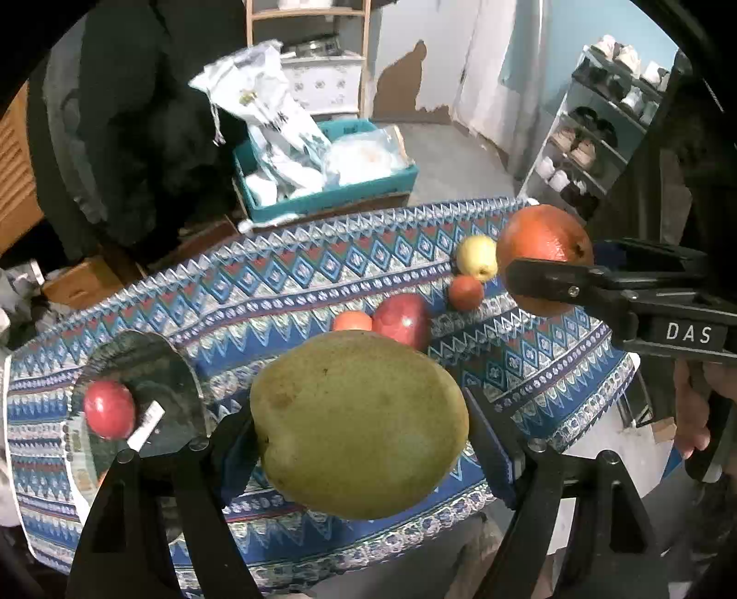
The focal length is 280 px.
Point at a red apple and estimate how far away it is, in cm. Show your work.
Position in the image: (400, 317)
Endpoints: (379, 305), (429, 327)
Size in pixels = √((429 - 379)² + (327 - 305)²) = 55 px
Actual size ≈ 5.5 cm
Depth = focal length × actual size / size in pixels = 280 × 5.5 / 55 = 28.0 cm
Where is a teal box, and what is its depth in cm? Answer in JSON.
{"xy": [400, 181], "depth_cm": 53.5}
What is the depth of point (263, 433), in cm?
7.9
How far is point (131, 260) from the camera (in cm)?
64.0
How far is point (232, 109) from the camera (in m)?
0.34
